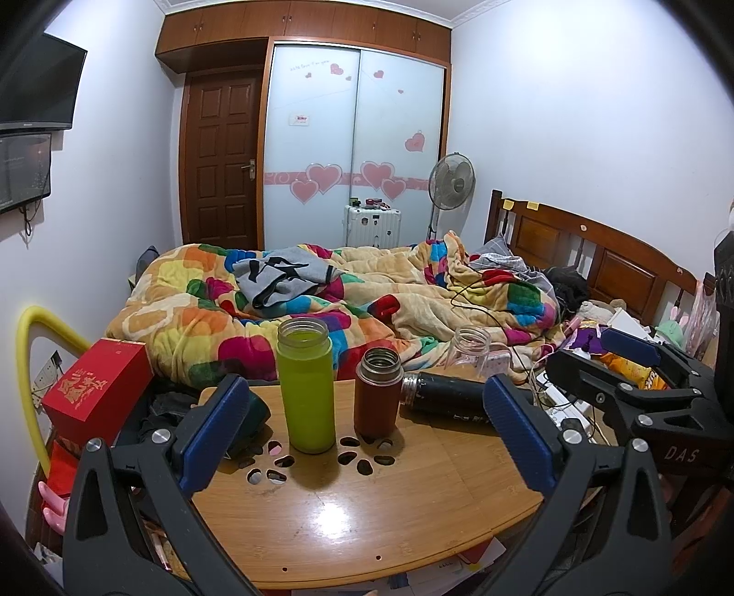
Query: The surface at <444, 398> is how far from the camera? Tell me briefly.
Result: The distance from the camera to the surface at <444, 398> is 379 mm.
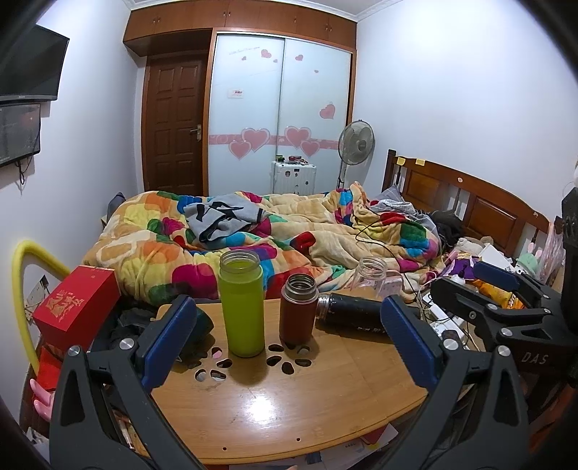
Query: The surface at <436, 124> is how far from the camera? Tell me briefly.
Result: The distance from the camera to the surface at <436, 124> is 1145 mm.
